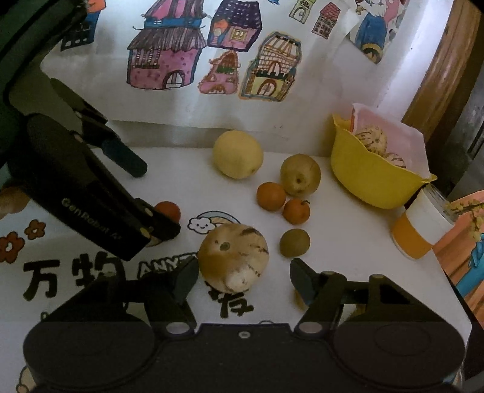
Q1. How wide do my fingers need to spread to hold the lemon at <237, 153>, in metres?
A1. 0.059 metres

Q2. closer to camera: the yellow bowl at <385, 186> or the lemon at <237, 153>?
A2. the lemon

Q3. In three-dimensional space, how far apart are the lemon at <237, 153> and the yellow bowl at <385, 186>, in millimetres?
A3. 226 millimetres

